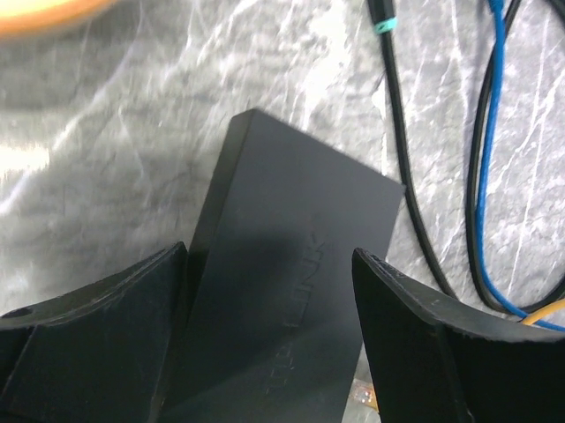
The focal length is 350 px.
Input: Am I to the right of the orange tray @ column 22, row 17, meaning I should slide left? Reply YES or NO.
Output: YES
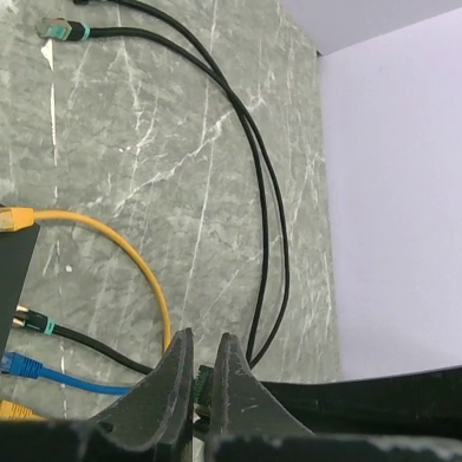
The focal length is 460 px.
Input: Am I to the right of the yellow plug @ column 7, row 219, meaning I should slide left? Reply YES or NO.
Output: YES
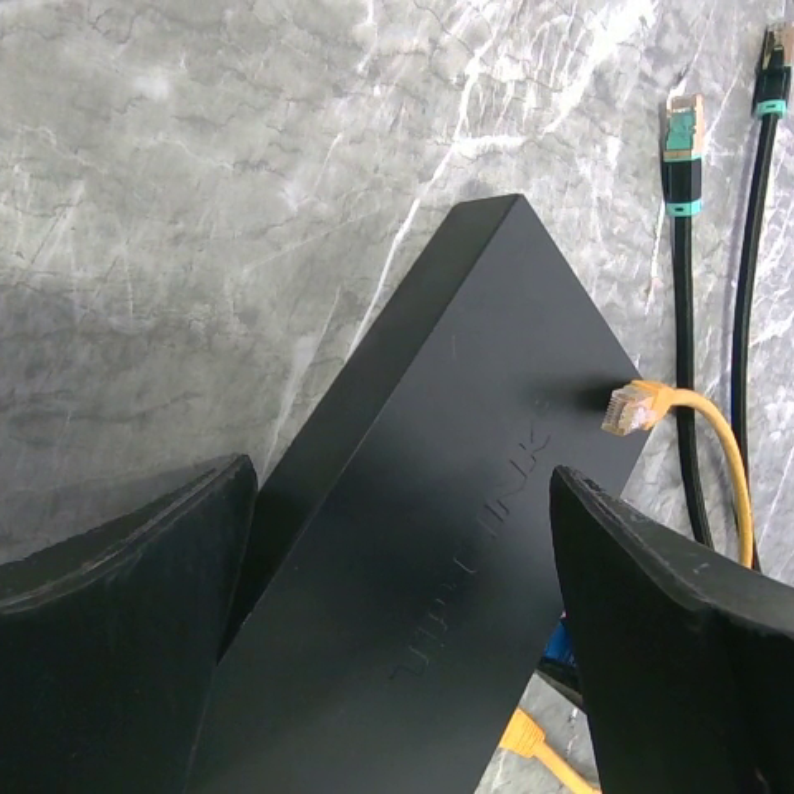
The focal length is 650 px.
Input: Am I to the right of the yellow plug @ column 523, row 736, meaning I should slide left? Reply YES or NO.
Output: NO
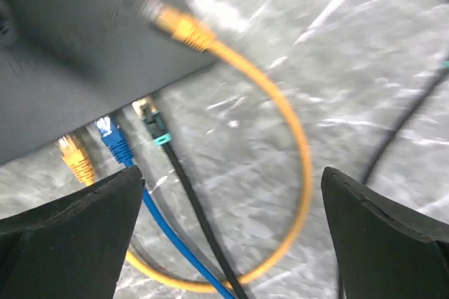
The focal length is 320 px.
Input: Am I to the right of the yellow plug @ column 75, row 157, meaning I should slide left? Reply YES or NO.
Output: YES
